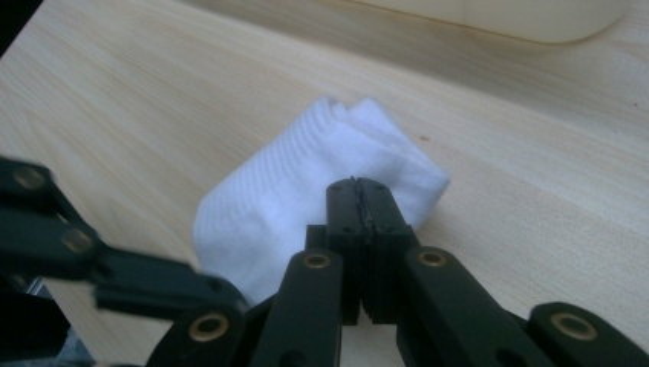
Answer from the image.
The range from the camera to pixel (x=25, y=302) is 332 mm.
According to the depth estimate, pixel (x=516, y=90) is 143 mm from the camera.
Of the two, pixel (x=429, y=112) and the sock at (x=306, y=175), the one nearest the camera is the sock at (x=306, y=175).
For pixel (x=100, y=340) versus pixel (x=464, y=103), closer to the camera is pixel (x=464, y=103).
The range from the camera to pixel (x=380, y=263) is 71 mm.
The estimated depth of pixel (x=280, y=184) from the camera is 99 mm.
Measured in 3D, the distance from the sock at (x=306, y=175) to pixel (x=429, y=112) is 85 mm.
